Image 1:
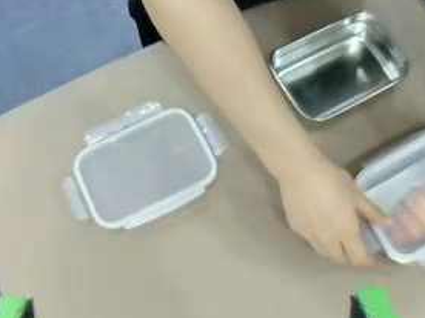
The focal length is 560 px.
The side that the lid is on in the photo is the left.
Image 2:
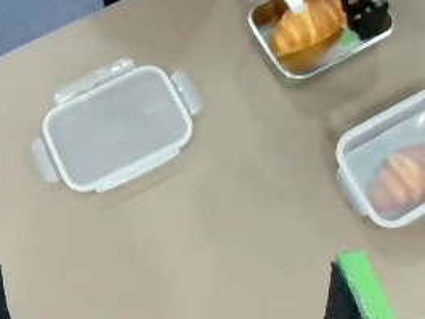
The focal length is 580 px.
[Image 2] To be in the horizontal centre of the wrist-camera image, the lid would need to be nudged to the right.
